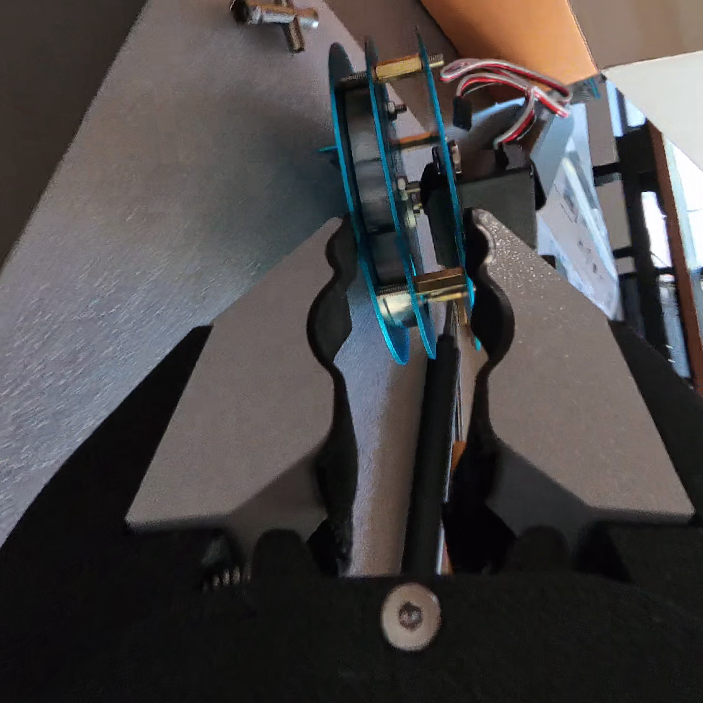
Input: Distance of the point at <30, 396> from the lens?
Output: That's 0.130 m.
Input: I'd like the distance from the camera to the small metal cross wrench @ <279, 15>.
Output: I'd say 0.181 m.
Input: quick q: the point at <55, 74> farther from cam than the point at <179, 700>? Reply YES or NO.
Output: YES.
